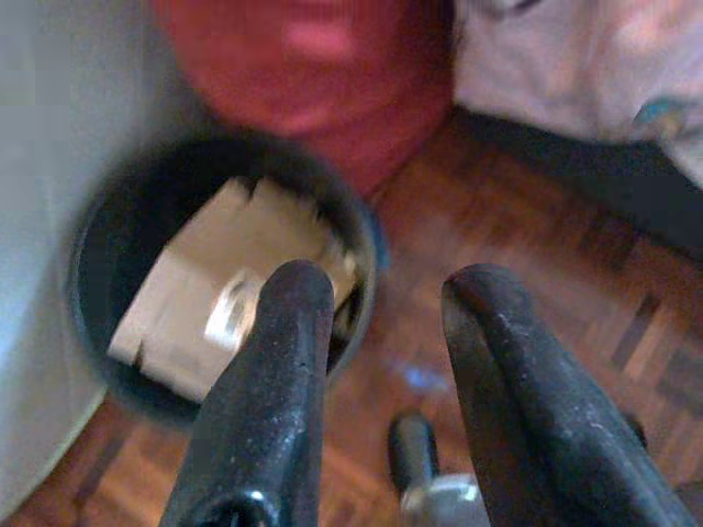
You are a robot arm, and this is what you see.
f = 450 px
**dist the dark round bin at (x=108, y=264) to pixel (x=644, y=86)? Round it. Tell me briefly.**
0.54 m

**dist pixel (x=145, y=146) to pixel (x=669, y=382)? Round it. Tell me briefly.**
0.78 m

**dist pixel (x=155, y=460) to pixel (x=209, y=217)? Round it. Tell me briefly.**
0.42 m

